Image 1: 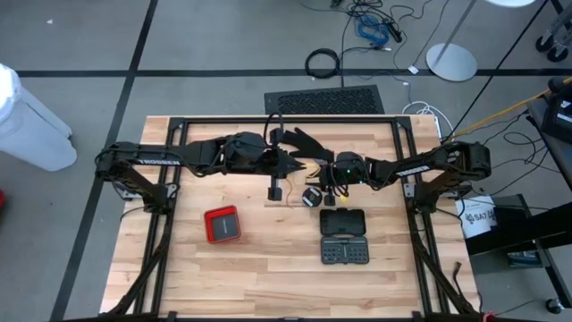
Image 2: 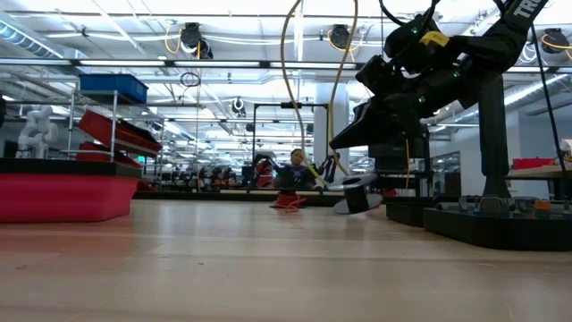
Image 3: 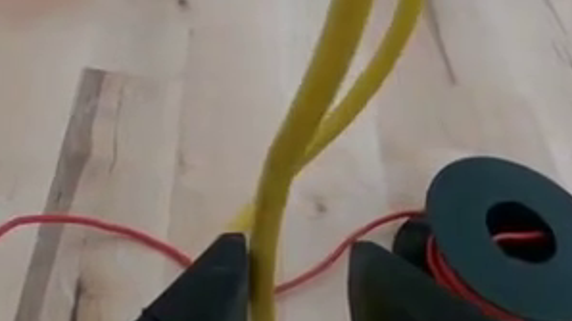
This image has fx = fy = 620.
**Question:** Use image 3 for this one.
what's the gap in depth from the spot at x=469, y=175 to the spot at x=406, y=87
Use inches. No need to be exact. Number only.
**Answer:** 3

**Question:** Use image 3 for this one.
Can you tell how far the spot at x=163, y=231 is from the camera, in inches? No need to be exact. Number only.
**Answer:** 9

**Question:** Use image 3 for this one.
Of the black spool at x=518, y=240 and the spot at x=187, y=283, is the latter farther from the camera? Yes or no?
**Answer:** no

